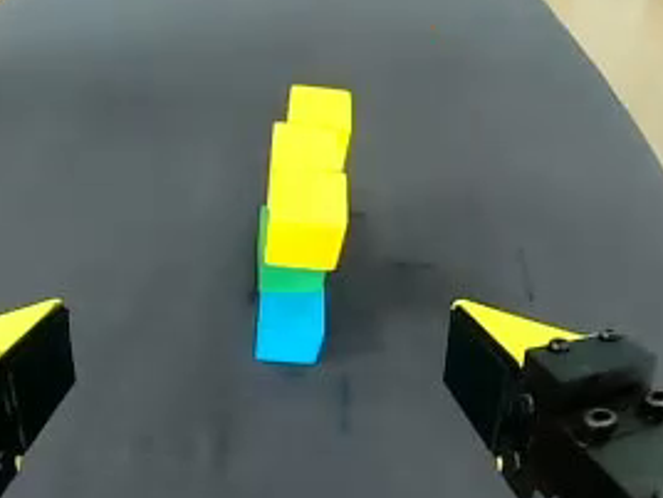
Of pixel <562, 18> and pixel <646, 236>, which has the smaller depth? pixel <646, 236>
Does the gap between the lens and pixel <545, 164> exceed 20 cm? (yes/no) yes
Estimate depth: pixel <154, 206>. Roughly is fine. 31 cm
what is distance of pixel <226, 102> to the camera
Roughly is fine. 39 cm
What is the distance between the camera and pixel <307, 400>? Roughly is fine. 25 cm
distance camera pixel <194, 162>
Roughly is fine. 34 cm
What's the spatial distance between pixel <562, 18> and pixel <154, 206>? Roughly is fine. 282 cm
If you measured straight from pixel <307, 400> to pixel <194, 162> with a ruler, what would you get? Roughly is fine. 18 cm
